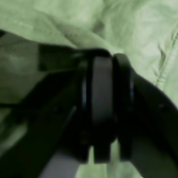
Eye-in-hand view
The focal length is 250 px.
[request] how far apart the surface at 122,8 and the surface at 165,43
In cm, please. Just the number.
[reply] 4.8
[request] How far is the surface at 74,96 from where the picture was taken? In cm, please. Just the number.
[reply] 8.8
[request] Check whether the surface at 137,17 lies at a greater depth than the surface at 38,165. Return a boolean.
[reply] True
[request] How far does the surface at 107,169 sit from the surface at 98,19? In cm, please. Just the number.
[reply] 11.4
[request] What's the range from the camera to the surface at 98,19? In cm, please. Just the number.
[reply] 19.5
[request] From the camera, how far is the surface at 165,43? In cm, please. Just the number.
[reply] 20.9
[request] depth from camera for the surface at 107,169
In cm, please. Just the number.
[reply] 18.9
